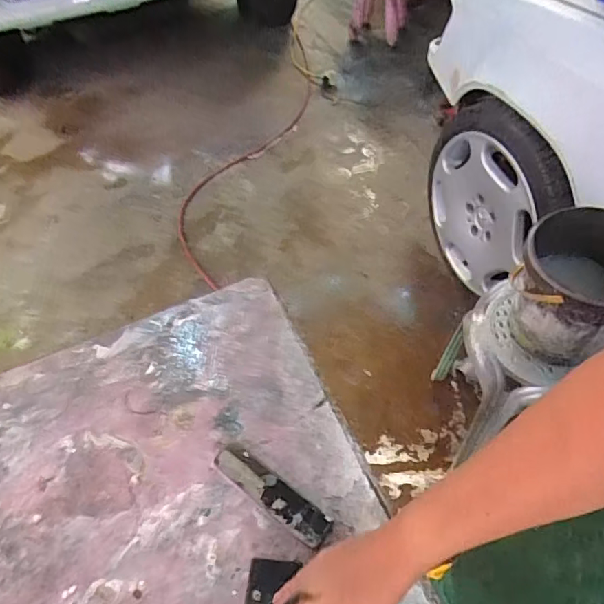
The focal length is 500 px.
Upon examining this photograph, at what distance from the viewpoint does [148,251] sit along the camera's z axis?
1.787 metres

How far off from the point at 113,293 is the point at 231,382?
114.5 centimetres

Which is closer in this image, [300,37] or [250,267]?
[250,267]

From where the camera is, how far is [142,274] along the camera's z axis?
5.665 ft

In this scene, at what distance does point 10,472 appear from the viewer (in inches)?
25.57

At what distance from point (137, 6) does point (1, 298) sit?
4.361 ft

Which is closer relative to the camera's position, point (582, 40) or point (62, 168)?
point (582, 40)

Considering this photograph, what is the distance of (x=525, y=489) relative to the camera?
373 mm

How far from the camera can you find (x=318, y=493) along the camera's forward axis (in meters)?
0.596

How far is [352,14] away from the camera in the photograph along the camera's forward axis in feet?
8.178

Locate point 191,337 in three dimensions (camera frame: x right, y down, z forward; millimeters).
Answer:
(-164, 53, 742)

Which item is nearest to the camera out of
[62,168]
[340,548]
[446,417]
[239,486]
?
[340,548]

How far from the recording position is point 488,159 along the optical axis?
4.262 feet

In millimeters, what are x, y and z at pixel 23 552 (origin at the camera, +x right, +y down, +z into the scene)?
(-328, 296, 588)

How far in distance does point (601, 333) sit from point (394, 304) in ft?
2.534

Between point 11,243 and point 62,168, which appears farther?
point 62,168

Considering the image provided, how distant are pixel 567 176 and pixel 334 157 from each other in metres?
1.022

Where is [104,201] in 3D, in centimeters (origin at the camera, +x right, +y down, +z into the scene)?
(-76.6, -39.2, 193.9)

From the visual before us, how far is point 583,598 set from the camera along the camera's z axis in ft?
1.683

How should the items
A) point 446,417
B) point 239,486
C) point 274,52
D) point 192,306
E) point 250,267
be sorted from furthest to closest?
1. point 274,52
2. point 250,267
3. point 446,417
4. point 192,306
5. point 239,486

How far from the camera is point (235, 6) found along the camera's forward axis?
2237 mm

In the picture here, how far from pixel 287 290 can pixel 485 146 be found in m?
0.744

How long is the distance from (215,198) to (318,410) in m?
1.410
